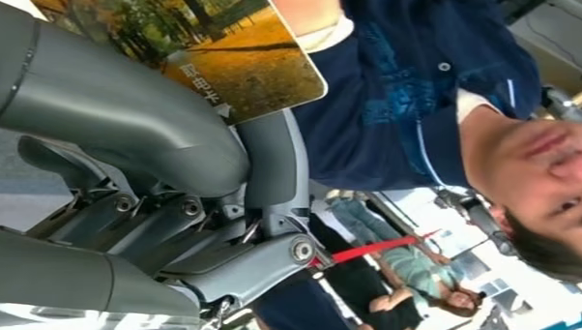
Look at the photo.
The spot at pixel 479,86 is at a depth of 64.5 centimeters.
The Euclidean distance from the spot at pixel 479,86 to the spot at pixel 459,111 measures 8.1 centimeters.
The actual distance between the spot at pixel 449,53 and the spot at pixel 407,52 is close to 8.4 centimeters.
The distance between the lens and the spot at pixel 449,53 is 63.9 centimeters.
